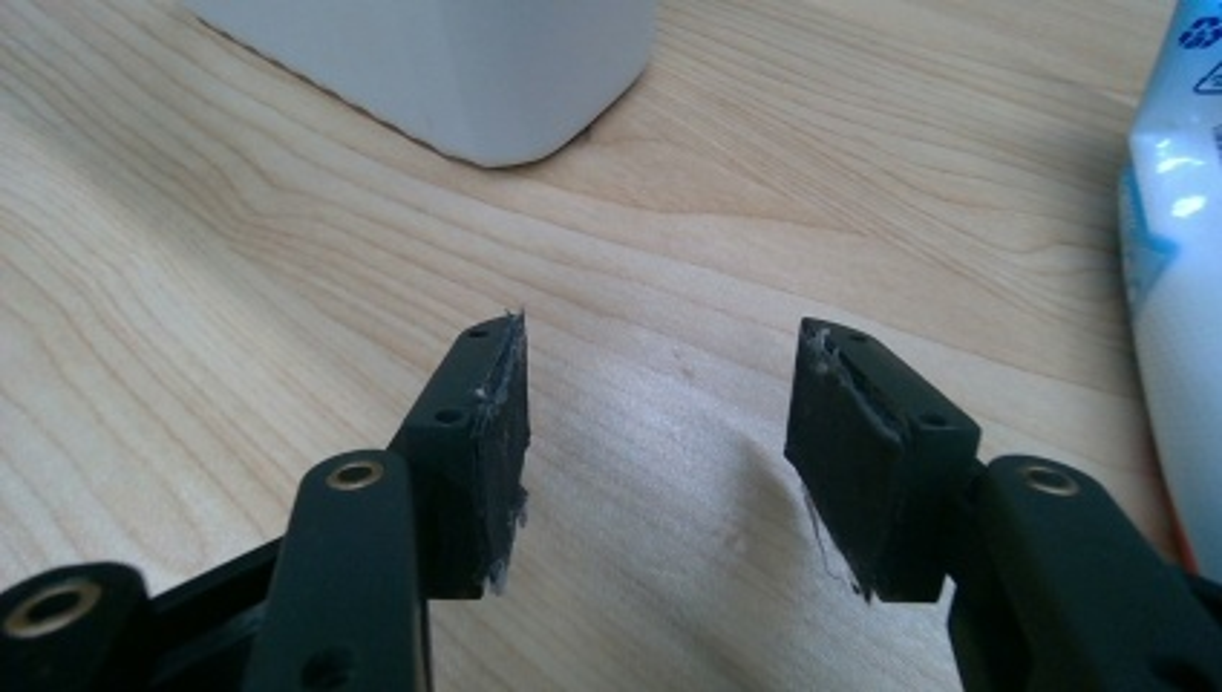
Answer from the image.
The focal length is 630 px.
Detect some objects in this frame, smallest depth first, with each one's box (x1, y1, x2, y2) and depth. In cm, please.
white container: [1121, 0, 1222, 580], 12.2 cm
white container: [184, 0, 657, 167], 12.9 cm

